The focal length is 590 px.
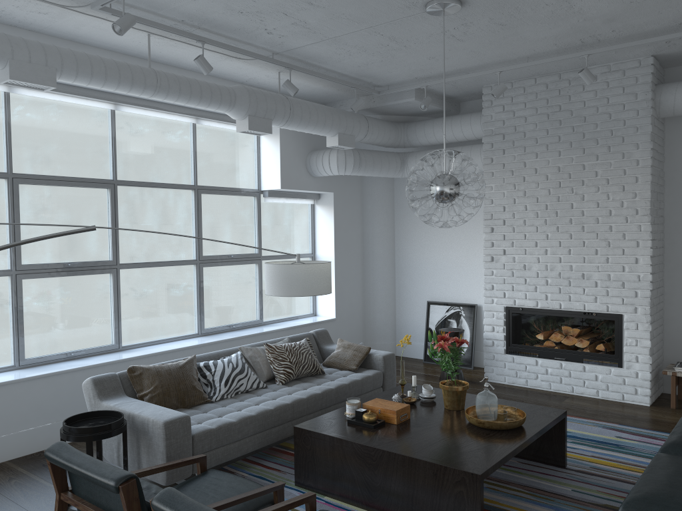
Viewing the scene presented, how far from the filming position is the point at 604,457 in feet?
13.9

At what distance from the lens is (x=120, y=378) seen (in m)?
4.23

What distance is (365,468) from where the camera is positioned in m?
3.48

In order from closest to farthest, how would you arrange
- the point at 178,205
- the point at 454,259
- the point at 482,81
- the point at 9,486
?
the point at 9,486 → the point at 482,81 → the point at 454,259 → the point at 178,205

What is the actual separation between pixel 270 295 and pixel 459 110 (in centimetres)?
446

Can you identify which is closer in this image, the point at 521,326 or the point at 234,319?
the point at 521,326

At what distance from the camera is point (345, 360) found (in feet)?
17.8

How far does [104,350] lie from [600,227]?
15.7 ft

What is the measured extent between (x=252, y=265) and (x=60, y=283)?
31.7ft

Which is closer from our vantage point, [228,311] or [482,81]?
[482,81]

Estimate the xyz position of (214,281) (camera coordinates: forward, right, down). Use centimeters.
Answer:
(2572, -550, 115)

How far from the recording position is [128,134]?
2262cm

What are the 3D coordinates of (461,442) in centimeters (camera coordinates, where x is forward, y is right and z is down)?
(349, 71, 110)

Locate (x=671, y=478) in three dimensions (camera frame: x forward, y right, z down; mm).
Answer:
(2770, 1548, 1048)

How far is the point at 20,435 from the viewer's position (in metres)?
4.45

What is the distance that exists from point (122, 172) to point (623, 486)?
69.3ft

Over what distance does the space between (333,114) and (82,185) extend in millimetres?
2549

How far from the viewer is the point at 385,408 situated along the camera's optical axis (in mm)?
3869

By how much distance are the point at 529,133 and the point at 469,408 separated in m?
3.30

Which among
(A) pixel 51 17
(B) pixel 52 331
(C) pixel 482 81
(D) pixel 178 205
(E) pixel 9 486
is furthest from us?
(D) pixel 178 205

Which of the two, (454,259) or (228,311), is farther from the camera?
(228,311)

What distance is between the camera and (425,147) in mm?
7518

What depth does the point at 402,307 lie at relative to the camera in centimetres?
783
